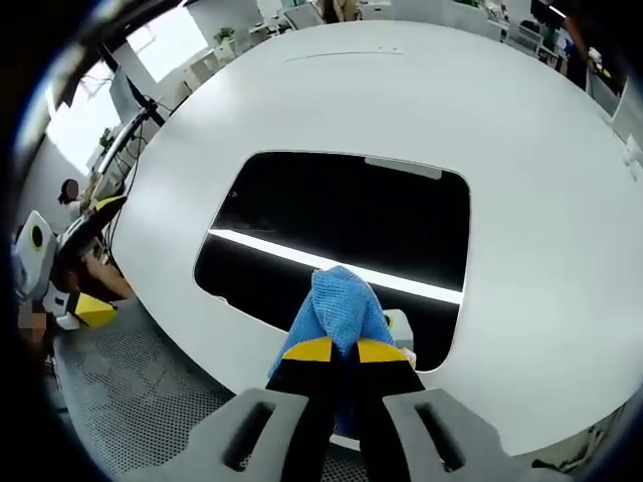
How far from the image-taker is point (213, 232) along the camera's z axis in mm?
194

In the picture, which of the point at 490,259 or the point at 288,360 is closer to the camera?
the point at 288,360

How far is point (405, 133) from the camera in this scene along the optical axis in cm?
20.0

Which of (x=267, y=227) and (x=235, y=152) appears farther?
(x=235, y=152)

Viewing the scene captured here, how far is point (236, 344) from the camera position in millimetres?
151

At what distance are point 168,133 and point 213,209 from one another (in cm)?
45.3

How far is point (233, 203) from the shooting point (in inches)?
7.92

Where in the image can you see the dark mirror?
(342,216)

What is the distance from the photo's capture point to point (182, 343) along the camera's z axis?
160 millimetres

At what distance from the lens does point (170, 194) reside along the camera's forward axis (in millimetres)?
256

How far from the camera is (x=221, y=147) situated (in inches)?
10.52

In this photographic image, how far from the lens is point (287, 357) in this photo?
81 mm

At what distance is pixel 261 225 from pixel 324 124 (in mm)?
151

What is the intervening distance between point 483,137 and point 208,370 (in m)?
0.39

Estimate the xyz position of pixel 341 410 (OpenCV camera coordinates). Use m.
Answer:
(0.004, 0.081, 0.080)

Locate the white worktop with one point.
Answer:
(402,100)

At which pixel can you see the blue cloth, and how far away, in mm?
(339, 306), 101 mm

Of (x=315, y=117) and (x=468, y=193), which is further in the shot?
(x=315, y=117)

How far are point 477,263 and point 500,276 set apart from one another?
0.082ft

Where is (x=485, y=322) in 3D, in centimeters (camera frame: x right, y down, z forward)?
(11.3, 5.8, 11.8)
